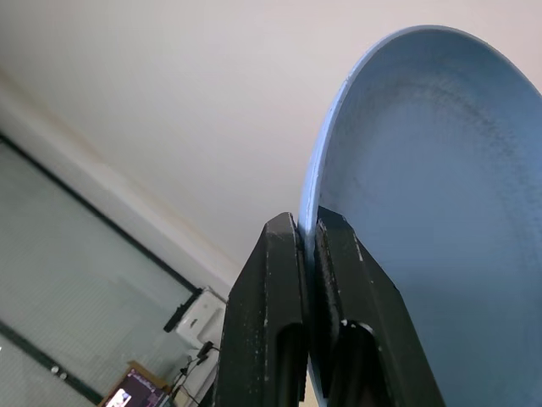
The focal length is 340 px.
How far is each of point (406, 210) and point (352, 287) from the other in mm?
83

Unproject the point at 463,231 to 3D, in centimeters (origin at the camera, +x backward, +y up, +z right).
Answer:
(-15.8, -1.4, 9.4)

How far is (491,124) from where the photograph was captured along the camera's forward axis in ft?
0.58

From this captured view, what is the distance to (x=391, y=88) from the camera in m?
0.13

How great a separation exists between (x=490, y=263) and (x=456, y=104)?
0.263 feet

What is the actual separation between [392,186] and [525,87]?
10.1 cm

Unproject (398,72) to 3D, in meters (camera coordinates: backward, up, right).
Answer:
(-0.133, 0.052, 0.053)

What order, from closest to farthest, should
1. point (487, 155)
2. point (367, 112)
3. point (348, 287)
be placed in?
point (348, 287), point (367, 112), point (487, 155)

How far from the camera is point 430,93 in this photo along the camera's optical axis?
15.4cm

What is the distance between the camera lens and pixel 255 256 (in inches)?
2.94

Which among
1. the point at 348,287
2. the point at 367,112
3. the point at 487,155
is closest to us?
the point at 348,287

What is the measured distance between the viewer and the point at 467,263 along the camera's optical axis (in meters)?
0.15

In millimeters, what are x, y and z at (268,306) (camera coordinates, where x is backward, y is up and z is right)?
(-61, -19, 0)

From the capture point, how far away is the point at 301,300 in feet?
0.21

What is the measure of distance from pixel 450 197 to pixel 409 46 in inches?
2.86

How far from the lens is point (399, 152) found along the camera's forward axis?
0.14 m

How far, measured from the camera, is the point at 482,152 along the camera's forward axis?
17.5 cm

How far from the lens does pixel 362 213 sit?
121mm

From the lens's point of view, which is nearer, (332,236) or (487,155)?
(332,236)

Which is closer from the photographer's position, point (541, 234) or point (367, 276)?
point (367, 276)

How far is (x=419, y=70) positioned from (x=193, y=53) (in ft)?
2.63

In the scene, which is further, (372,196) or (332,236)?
(372,196)

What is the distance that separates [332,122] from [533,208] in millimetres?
160
